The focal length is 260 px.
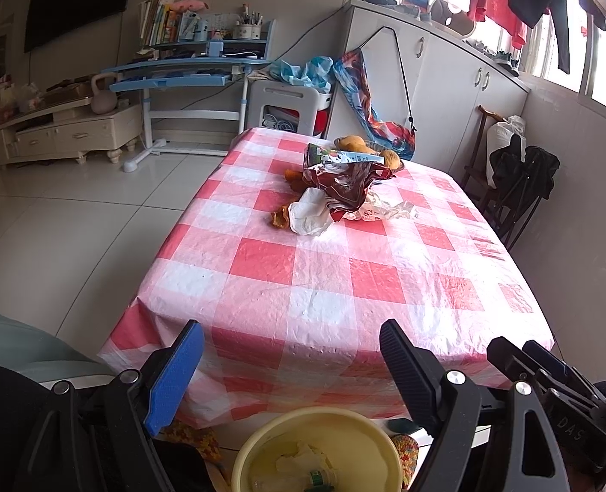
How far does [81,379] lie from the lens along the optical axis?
243mm

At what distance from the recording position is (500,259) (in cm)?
33.1

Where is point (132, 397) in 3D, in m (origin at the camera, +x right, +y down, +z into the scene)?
(-0.050, 0.045, 0.057)

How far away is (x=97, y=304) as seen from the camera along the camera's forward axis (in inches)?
22.50

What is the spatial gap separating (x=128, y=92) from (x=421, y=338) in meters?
1.784

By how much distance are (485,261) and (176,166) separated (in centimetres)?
137.0

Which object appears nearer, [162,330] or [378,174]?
[162,330]

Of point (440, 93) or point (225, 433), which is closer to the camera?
point (225, 433)

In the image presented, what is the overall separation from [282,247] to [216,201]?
104mm

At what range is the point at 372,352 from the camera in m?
0.189

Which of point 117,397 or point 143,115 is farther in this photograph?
point 143,115

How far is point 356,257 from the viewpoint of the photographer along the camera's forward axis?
27.3 centimetres

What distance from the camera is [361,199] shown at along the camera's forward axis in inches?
10.08

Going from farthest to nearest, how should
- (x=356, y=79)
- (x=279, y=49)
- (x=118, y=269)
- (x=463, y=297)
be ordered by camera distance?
(x=279, y=49)
(x=356, y=79)
(x=118, y=269)
(x=463, y=297)

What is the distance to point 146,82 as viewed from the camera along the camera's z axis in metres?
0.786

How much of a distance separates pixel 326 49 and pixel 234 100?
0.594m

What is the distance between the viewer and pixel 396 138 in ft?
3.975

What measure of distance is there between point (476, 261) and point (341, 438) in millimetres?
344

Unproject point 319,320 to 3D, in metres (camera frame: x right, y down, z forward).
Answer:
(0.013, 0.058, 0.200)

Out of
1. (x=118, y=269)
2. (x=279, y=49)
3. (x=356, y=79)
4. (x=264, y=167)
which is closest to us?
(x=264, y=167)

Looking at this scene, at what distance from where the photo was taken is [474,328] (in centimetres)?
21.9

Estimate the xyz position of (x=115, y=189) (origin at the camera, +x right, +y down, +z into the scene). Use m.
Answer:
(-0.877, -0.274, 0.994)

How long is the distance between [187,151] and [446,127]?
4.835ft
